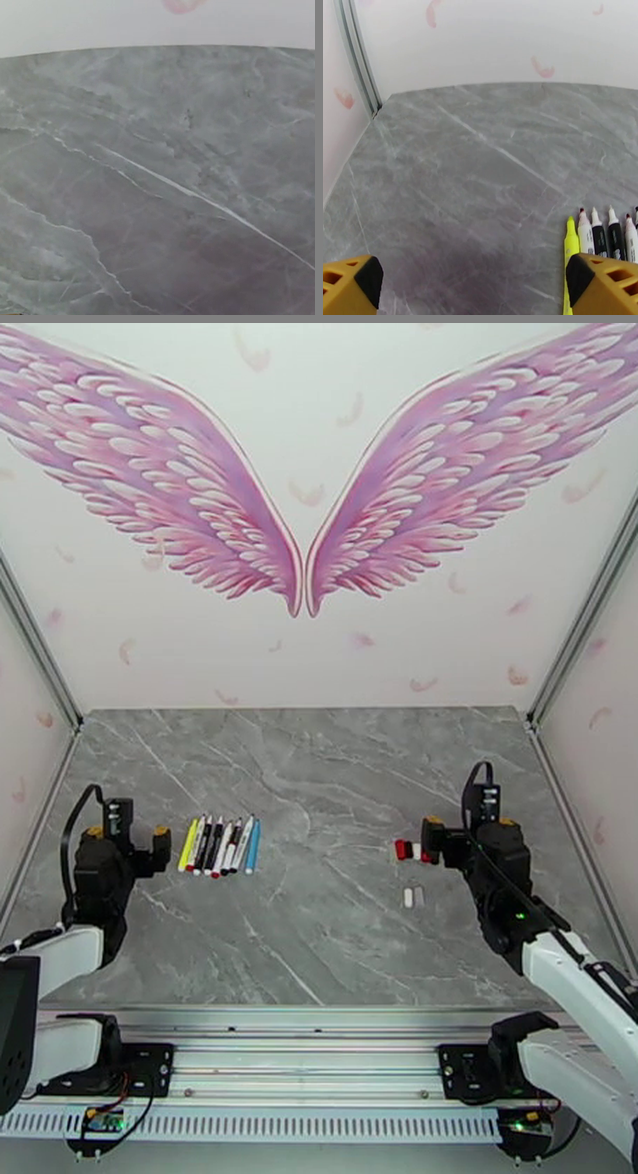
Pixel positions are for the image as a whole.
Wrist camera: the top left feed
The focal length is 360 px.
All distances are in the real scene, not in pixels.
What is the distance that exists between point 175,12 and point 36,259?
1.213 ft

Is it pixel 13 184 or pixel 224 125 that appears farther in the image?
pixel 224 125

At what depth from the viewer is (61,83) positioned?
455 millimetres

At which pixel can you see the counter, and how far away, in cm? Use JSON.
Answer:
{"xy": [191, 159], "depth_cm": 35.5}

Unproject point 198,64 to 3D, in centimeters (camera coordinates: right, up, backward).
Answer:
(5.5, 12.5, -47.0)

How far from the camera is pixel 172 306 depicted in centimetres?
25.2

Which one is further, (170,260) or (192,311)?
(170,260)

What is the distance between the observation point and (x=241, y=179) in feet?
1.10

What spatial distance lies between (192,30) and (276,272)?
36.1 cm

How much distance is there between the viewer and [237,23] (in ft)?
1.58

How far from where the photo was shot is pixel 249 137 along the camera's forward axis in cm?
37.3

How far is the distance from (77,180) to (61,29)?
0.27 metres

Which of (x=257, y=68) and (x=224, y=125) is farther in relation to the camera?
(x=257, y=68)

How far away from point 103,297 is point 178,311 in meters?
0.06

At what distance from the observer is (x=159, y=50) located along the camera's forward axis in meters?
0.50

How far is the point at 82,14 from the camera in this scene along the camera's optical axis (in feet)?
1.56

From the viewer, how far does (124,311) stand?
251 millimetres

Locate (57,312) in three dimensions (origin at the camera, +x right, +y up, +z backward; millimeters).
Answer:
(-79, -119, -250)
